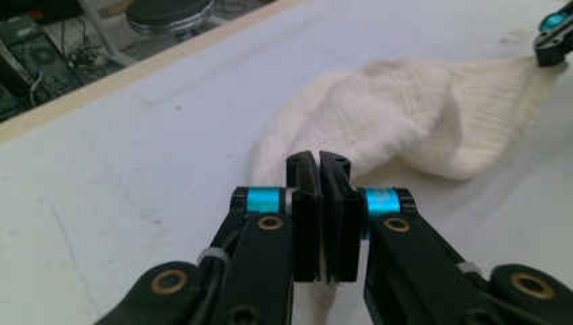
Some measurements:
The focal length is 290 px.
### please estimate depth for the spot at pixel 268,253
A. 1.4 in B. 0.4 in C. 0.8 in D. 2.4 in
D

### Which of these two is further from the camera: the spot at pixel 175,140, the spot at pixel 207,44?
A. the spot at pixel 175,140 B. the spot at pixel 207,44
B

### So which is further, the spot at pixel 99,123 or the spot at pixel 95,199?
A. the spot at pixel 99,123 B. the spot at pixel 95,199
A

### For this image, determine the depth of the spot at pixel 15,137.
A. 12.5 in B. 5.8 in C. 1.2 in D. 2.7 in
A

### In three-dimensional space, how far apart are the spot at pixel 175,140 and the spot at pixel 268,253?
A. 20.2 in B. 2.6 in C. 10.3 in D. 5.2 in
C

